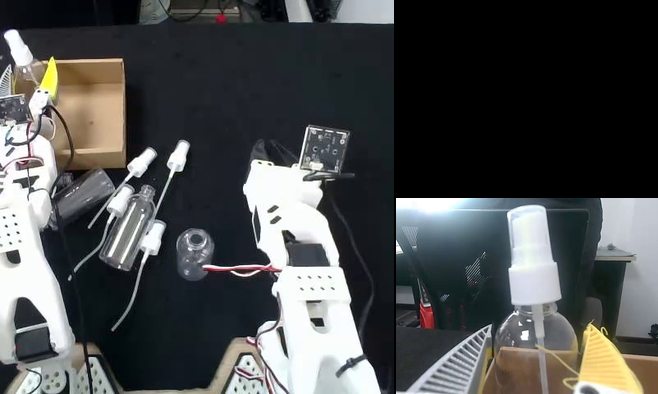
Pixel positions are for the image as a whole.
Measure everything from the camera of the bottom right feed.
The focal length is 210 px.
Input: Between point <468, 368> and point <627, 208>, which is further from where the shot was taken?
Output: point <627, 208>
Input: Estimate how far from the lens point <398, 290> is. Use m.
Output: 1.91
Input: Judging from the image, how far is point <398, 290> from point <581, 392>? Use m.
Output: 2.20
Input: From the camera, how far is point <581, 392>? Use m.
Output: 0.08
